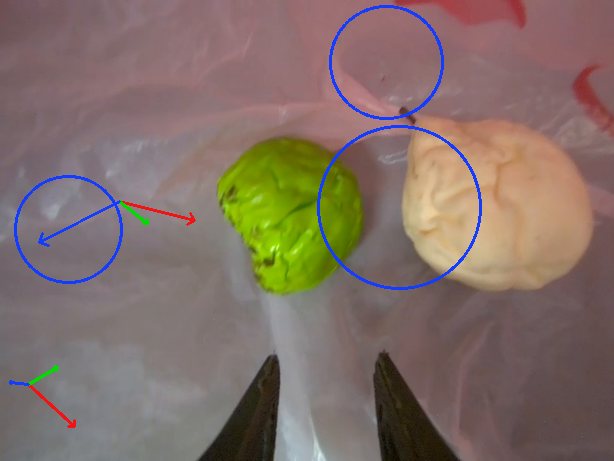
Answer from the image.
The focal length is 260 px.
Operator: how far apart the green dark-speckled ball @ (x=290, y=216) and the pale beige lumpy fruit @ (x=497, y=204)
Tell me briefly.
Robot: I'd say 79 millimetres.
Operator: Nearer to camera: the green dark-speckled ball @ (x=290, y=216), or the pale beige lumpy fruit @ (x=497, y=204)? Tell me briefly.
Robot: The pale beige lumpy fruit, I think.
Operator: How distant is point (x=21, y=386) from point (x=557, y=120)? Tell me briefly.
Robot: It's about 383 millimetres.
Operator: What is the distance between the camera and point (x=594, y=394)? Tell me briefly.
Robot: About 108 millimetres from the camera.
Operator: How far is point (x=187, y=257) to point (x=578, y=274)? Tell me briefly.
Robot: The distance is about 227 millimetres.
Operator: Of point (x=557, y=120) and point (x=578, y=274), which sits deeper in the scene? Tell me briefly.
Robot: That would be point (x=557, y=120).
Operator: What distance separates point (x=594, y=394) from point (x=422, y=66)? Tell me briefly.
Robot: The distance is about 198 millimetres.
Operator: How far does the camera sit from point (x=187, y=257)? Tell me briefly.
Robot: I'd estimate 186 millimetres.
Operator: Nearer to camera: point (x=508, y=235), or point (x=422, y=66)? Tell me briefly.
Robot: Point (x=508, y=235) is nearer the lens.
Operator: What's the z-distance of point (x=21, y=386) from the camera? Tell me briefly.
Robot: Approximately 193 millimetres.
